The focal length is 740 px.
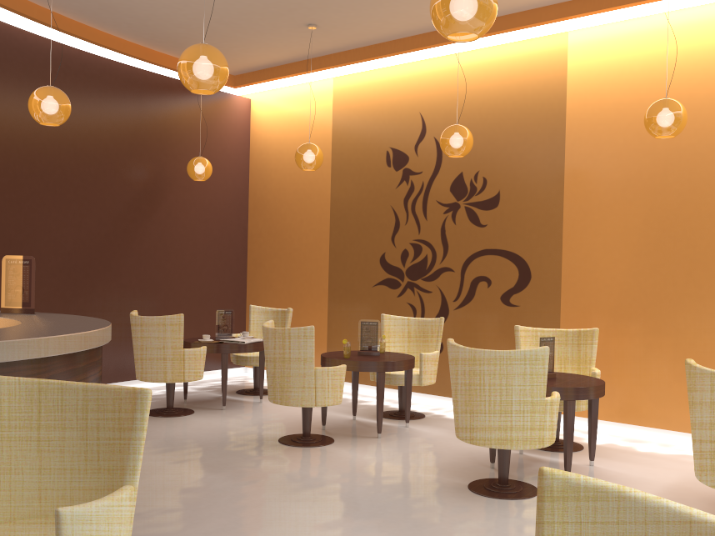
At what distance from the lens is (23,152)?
24.6ft

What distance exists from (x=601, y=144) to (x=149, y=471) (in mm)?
4963

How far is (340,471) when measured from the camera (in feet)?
17.6

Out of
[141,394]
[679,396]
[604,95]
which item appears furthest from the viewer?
[604,95]

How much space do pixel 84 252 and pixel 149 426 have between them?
8.02 ft

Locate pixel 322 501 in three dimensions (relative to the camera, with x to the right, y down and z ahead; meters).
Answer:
(-0.22, 1.48, 4.66)

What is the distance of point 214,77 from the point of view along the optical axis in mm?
4319

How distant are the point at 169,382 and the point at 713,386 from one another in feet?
16.1

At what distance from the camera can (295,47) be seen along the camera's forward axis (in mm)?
8513

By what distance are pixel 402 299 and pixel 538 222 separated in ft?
6.20

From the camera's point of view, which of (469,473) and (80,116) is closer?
(469,473)

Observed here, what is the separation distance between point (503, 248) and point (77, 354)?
4826 millimetres

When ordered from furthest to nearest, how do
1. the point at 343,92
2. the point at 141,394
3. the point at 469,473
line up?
the point at 343,92 → the point at 469,473 → the point at 141,394

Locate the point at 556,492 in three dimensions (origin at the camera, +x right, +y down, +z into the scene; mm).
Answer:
(452, 510, 1667)

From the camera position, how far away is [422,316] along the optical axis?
27.4 ft

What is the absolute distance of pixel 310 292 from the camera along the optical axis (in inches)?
372

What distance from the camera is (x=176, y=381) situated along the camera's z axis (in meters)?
7.10

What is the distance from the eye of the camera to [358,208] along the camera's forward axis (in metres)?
8.97

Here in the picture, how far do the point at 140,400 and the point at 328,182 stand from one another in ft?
22.4

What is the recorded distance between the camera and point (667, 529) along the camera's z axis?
1.53 metres

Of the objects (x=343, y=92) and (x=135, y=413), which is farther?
(x=343, y=92)

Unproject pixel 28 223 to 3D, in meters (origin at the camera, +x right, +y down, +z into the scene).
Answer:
(-3.35, -0.45, 7.58)
